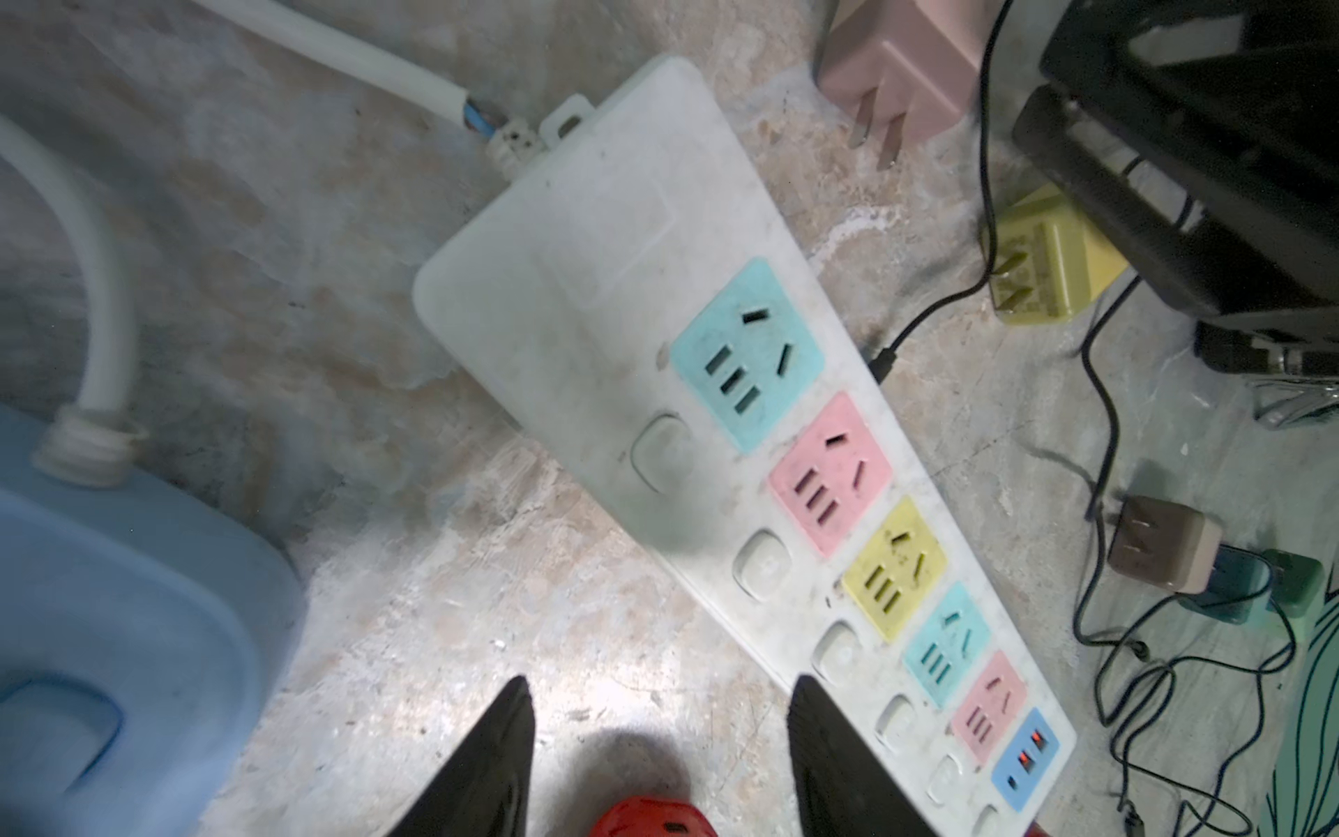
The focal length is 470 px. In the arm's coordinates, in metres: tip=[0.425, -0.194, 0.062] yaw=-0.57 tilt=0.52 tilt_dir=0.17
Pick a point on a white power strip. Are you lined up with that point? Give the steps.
White power strip: pixel (625, 298)
Where the gripper would land: (595, 586)
Gap right in the image ≈ 0.000 m
Gap up in the image ≈ 0.076 m
Image right, in the arm's axes = (cos(yaw), sin(yaw)) = (cos(-0.57), sin(-0.57)) = (0.842, -0.540)
Image up, in the arm's axes = (-sin(yaw), cos(yaw)) = (0.540, 0.842)
Move = gap right * image right + gap up * image up = 0.000 * (0.842, -0.540) + 0.076 * (0.540, 0.842) = (0.041, 0.064) m
Target = tip + move = (0.425, -0.194) + (0.041, 0.064) = (0.466, -0.130) m
Length of the move = sqrt(0.041^2 + 0.064^2) = 0.076 m
Lined up (within 0.02 m)? 0.076 >= 0.02, so no
